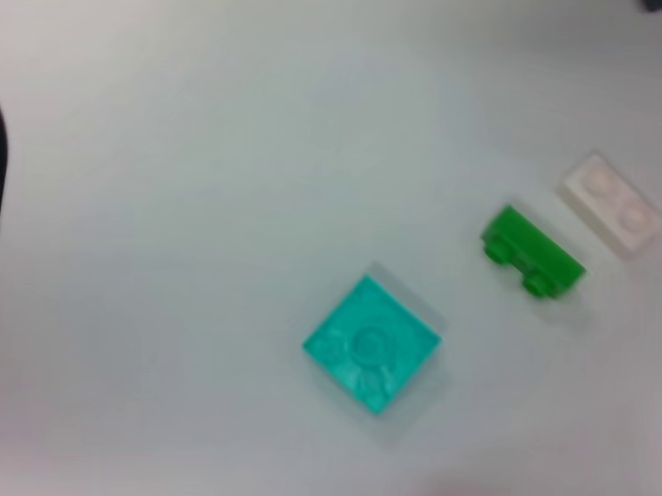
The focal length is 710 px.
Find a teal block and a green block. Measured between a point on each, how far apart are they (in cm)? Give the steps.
Teal block: at (372, 343), depth ≈ 22.6 cm
Green block: at (511, 237), depth ≈ 22.8 cm
Gap across the image ≈ 5.6 cm
Depth gap = 22.8 - 22.6 = 0.2 cm
Straight-line distance = √(gap across the image² + depth gap²) = √(5.6² + 0.2²) = 5.6 cm
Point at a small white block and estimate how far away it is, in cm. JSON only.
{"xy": [610, 205], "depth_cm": 23.8}
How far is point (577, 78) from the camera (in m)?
0.25
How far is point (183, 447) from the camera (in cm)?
22.7
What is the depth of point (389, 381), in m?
0.22
